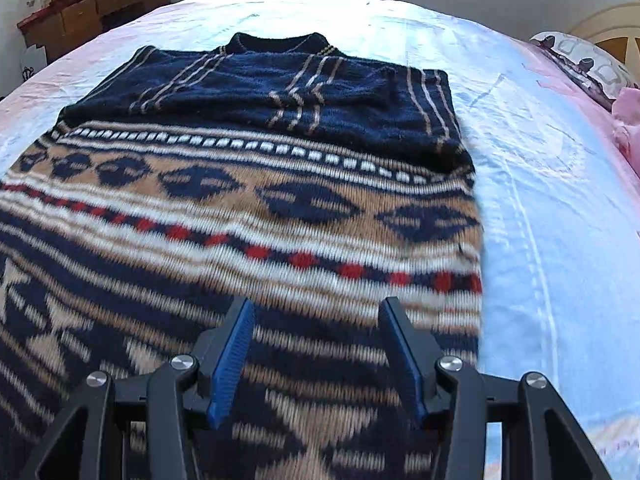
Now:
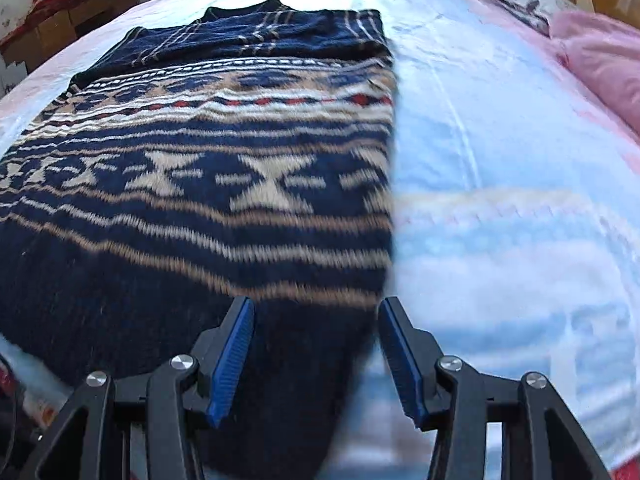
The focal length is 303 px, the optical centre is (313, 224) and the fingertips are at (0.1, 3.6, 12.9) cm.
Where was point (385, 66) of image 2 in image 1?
[468, 191]
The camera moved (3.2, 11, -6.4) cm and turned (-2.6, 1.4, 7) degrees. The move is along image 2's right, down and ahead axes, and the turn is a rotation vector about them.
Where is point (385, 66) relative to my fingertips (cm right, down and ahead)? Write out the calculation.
Same point in image 1: (468, 191)
Lens distortion: too large to triangulate
Depth by eye ≈ 25.8 cm
Right of the camera ≈ 7.0 cm
Down from the camera ≈ -15.3 cm
Offset = (right, down, depth) − fingertips = (7.0, -15.3, 25.8) − (0.1, 3.6, 12.9) = (6.9, -18.9, 12.9) cm
Would closing now pinch that exact spot? no
